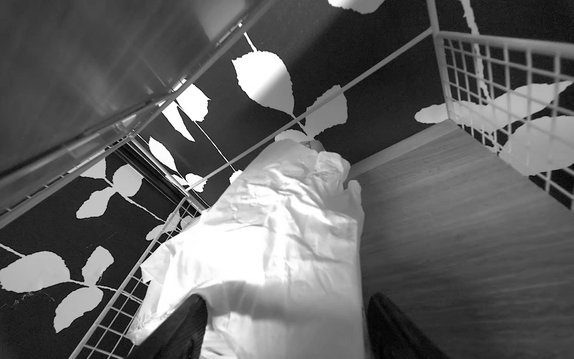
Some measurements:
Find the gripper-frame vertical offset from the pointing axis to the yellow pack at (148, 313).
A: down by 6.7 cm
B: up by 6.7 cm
A: down by 6.7 cm
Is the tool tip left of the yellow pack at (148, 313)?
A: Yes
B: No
B: No
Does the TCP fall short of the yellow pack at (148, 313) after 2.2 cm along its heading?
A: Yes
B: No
A: Yes
